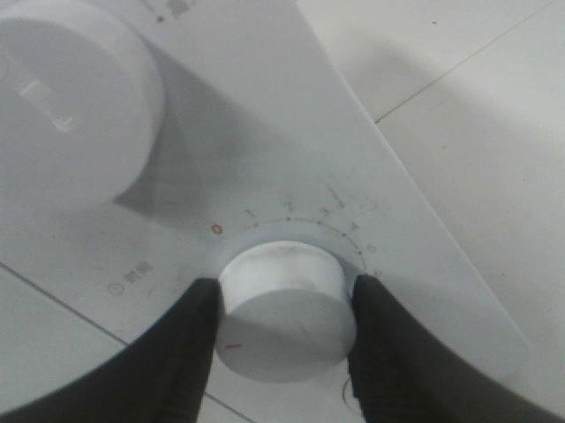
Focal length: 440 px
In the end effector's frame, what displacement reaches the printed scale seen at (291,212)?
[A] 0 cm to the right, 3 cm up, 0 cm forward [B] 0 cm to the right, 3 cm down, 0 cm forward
[A]
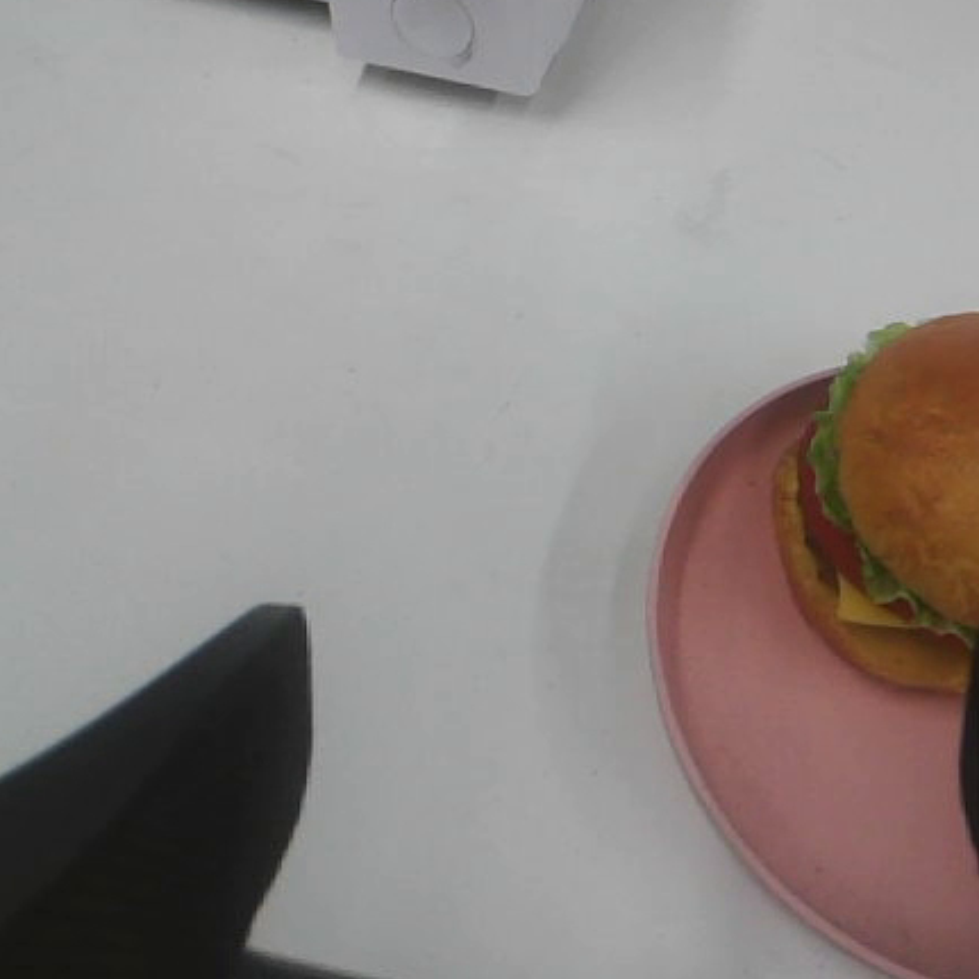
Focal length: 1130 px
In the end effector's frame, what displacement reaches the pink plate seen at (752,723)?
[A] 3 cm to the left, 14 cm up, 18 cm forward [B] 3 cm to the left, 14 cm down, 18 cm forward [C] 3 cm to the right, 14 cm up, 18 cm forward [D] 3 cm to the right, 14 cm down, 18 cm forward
[D]
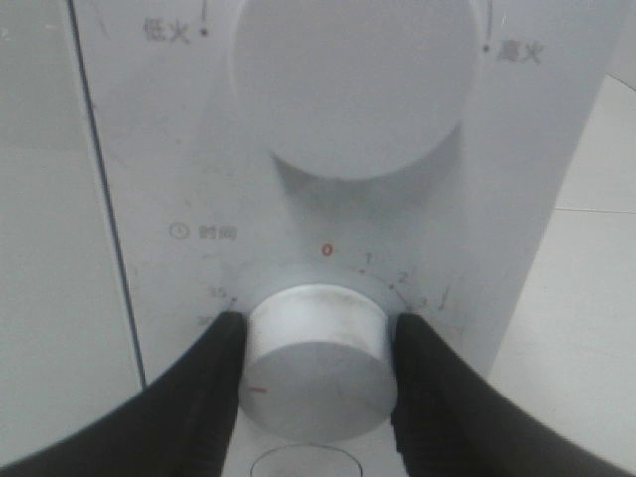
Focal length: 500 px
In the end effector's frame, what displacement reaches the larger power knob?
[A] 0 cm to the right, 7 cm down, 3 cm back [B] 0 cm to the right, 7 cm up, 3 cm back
[B]
